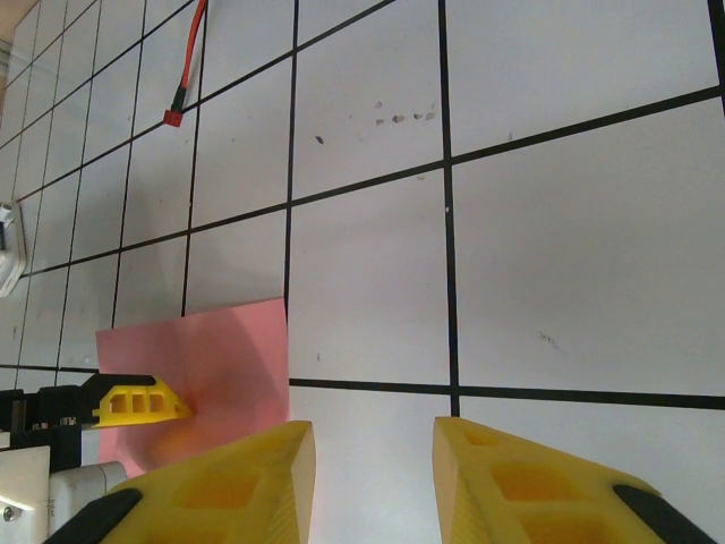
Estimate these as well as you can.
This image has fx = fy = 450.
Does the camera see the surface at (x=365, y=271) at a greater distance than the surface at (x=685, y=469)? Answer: yes
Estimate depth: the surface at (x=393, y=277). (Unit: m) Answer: 0.210 m
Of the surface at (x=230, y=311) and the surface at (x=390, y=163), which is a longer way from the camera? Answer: the surface at (x=230, y=311)
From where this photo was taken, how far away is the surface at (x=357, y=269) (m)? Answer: 0.224 m
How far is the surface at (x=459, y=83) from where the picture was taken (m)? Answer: 0.205 m
